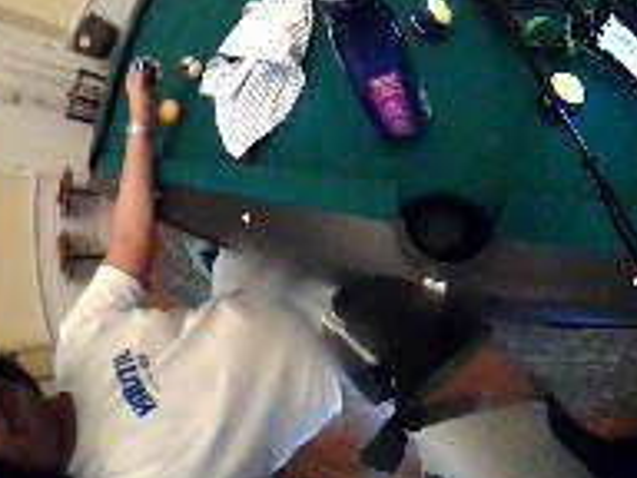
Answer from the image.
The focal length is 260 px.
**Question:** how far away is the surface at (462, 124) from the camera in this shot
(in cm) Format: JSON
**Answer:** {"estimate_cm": 28.6}

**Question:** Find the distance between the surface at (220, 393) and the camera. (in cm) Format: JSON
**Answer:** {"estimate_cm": 36.1}

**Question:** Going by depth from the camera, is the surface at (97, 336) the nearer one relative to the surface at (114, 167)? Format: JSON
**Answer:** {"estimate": true}

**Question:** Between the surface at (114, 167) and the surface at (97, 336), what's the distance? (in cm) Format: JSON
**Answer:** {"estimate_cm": 55.4}

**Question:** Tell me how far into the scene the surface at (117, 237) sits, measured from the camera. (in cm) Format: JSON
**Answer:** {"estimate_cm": 48.2}

